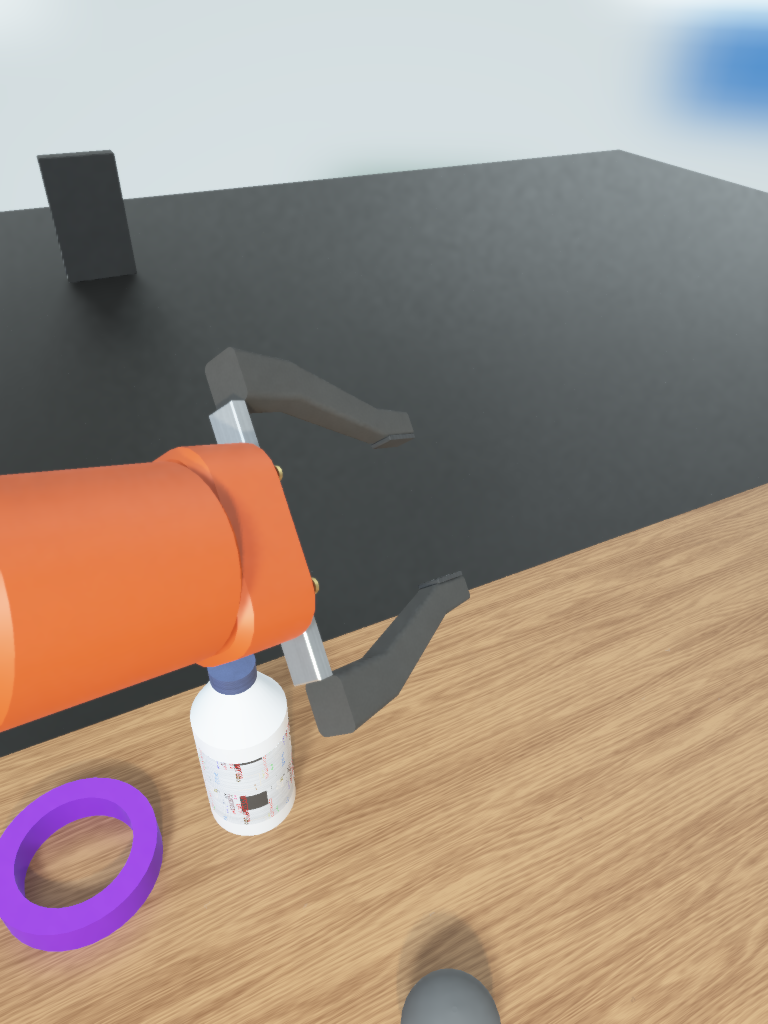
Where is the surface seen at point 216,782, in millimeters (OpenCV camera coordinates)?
(-113, 182, 486)

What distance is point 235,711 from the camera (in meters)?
0.454

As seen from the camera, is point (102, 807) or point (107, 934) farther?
point (102, 807)

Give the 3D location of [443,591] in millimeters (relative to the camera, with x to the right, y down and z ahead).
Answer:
(22, 29, 264)

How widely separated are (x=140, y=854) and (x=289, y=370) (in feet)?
1.293

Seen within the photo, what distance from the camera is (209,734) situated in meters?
0.459

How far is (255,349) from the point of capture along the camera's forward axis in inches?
103.73

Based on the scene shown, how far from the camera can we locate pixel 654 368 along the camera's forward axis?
2573 millimetres

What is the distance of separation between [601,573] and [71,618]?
677 millimetres

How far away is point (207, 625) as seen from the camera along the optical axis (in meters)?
0.170

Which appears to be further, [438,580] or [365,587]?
[365,587]

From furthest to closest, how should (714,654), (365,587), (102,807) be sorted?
1. (365,587)
2. (714,654)
3. (102,807)

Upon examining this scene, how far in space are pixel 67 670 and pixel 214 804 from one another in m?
0.412

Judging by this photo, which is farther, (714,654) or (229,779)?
(714,654)

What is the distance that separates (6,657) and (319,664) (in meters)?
0.093

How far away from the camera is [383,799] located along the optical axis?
0.545 m

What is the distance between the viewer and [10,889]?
0.465m

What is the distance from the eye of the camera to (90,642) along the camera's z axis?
145 millimetres

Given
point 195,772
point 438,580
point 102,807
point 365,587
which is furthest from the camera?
point 365,587

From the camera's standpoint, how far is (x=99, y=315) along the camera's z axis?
285.3cm

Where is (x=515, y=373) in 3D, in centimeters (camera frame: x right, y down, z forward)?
(46.0, -48.5, 252.1)

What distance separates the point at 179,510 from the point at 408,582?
1514mm

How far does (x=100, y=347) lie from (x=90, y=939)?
2483 millimetres
